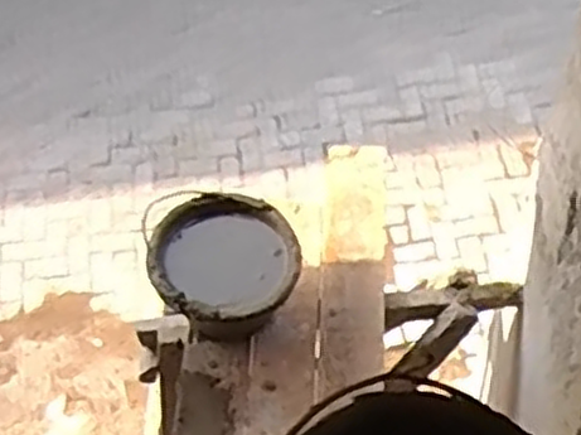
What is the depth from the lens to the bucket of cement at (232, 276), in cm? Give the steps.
Edges: (146, 266), (303, 266)
True size parallel to the image plane ≈ 26.8 cm
Apparent size = 303 - 146 = 157 px
Focal length ≈ 920 px
Distance = focal length * true size / apparent size = 920 * 26.8 / 157 = 157.0 cm
